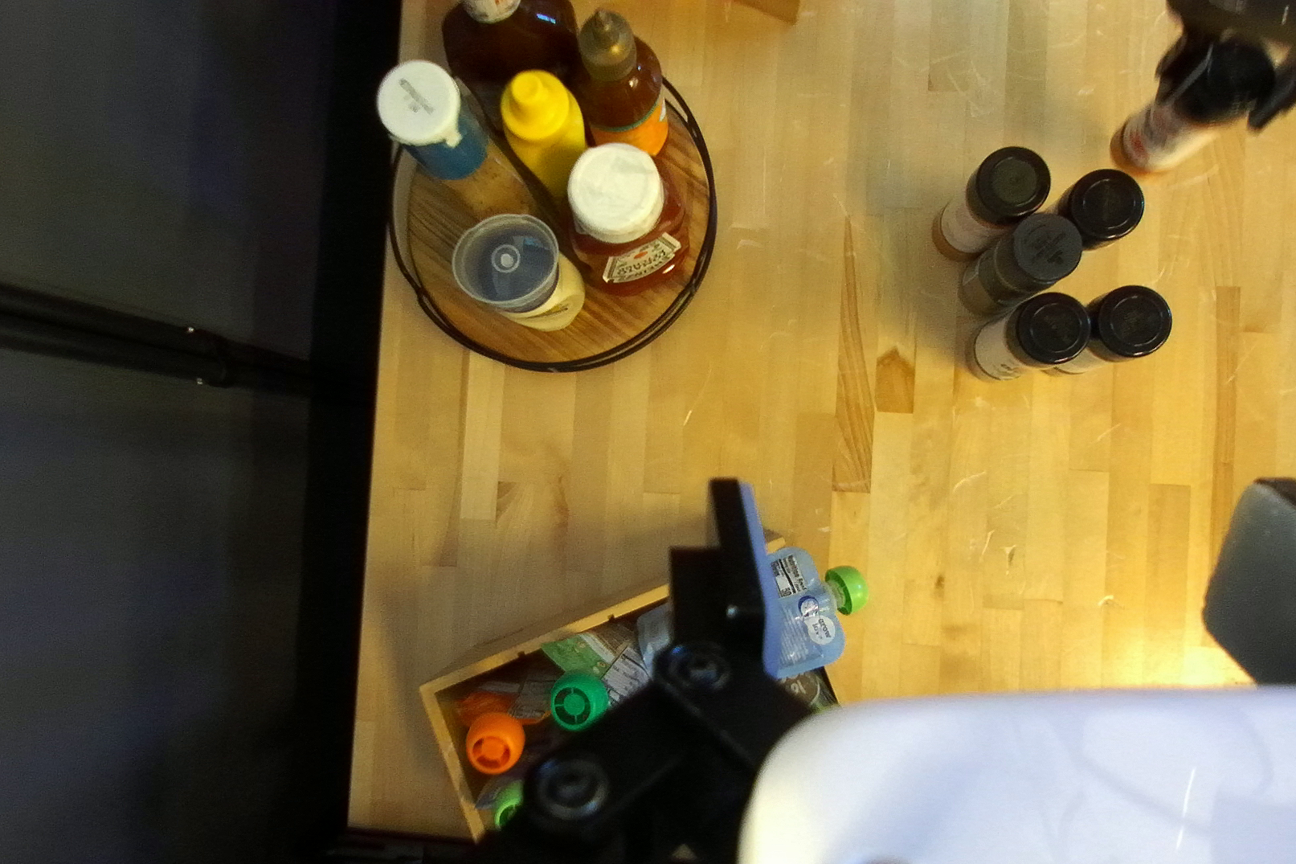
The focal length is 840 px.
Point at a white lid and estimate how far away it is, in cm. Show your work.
Pixel: (617, 182)
Edges: (603, 144), (629, 241)
Size in the image = sqrt((629 - 603)^2 + (241 - 144)^2) = 100 px
True size ≈ 5.3 cm
Depth = focal length * true size / size in the image = 840 * 5.3 / 100 = 44.5 cm
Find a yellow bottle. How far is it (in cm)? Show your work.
Pixel: (541, 116)
Edges: (518, 156), (576, 104)
Size in the image = sqrt((576 - 518)^2 + (156 - 104)^2) = 78 px
True size ≈ 4.7 cm
Depth = focal length * true size / size in the image = 840 * 4.7 / 78 = 50.6 cm
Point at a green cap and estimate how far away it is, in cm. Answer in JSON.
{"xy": [579, 694], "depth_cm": 48.4}
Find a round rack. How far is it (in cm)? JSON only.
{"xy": [622, 321], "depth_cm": 62.4}
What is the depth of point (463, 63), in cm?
53.7
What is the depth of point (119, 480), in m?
0.612
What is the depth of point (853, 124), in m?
0.636
